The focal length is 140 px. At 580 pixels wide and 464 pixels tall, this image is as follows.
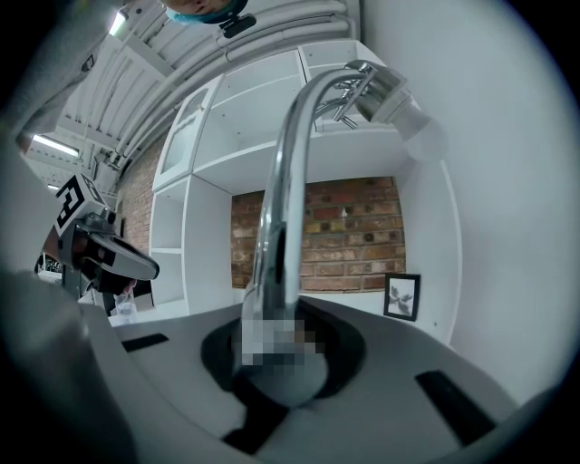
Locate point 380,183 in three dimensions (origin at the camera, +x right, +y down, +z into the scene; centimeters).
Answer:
(37.5, -19.7, 49.9)

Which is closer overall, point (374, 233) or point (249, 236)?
point (374, 233)

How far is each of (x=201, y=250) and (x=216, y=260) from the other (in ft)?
0.259

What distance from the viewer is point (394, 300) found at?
14.00 inches

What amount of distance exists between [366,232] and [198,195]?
2.073 ft

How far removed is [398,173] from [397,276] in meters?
0.359

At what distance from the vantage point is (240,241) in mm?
646

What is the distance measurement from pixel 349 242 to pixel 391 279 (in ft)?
0.670

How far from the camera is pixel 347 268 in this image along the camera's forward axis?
50.7 centimetres

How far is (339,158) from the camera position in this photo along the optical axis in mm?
355

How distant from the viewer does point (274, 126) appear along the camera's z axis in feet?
1.823

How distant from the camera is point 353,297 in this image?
0.432m

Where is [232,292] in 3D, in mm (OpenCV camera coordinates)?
(-253, 268, 538)

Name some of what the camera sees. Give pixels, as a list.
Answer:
- chrome stem [279,217]
- bulb [422,138]

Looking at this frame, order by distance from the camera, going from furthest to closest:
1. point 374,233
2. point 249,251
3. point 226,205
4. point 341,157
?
point 249,251 → point 226,205 → point 374,233 → point 341,157

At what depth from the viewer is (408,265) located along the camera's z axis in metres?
0.382

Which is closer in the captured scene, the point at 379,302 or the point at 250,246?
the point at 379,302

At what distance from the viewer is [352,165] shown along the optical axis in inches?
15.28
